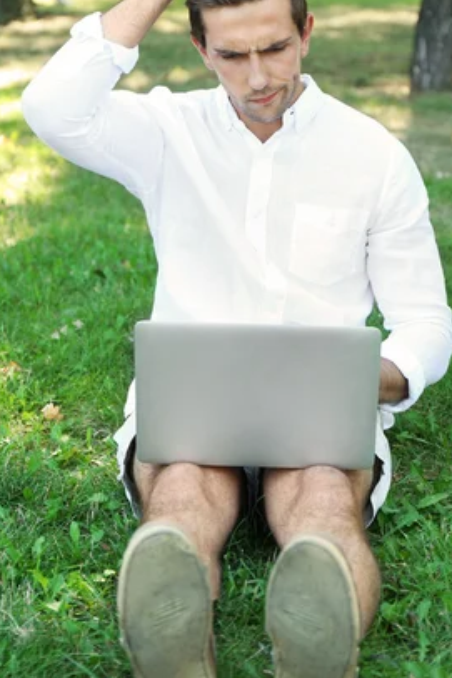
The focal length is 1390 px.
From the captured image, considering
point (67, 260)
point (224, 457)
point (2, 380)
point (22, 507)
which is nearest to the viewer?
point (224, 457)

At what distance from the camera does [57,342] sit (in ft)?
15.7

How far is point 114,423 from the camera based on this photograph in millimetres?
4203

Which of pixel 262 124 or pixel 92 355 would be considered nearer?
pixel 262 124

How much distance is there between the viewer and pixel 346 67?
11718 mm

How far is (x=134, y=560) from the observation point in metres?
2.42

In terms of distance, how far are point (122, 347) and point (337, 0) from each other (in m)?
12.8

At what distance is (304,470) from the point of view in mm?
2984

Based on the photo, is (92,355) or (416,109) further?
(416,109)

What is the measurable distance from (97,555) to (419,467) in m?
1.03

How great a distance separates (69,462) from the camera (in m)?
3.94

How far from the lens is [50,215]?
6587 mm

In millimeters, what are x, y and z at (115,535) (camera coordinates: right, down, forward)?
(-272, 486, 3445)

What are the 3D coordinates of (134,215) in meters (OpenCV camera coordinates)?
(-0.44, -0.59, 6.60)

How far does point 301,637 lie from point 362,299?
44.5 inches

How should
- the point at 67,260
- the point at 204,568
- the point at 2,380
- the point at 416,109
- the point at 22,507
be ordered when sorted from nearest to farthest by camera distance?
1. the point at 204,568
2. the point at 22,507
3. the point at 2,380
4. the point at 67,260
5. the point at 416,109

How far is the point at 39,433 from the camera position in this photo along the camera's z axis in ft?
13.4

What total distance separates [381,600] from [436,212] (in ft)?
12.7

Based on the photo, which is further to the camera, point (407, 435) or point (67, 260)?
point (67, 260)

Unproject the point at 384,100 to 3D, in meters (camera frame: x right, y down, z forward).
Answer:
(1.17, -1.76, 10.14)

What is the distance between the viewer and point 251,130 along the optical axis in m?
3.30

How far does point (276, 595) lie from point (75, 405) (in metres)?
1.99

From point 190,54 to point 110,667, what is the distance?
31.3ft
